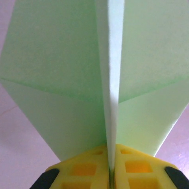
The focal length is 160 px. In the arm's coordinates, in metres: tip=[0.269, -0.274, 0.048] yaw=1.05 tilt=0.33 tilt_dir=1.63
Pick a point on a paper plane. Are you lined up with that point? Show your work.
Paper plane: pixel (61, 78)
Spot straight below the gripper: (101, 129)
Gap right in the picture ≈ -0.024 m
Gap up in the picture ≈ 0.046 m
Picture right, in the arm's axes = (cos(yaw), sin(yaw)) = (cos(1.05), sin(1.05)) = (0.498, 0.867)
Picture up, in the arm's axes = (-sin(yaw), cos(yaw)) = (-0.867, 0.498)
Move = gap right · picture right + gap up · picture up = -0.024 · (0.498, 0.867) + 0.046 · (-0.867, 0.498) = (-0.052, 0.002) m
Goal = tip + move = (0.269, -0.274) + (-0.052, 0.002) = (0.217, -0.272) m
Distance to move = √((-0.052)² + 0.002²) = 0.052 m
Lined up (within 0.02 m)? 0.052 ≥ 0.02, so no
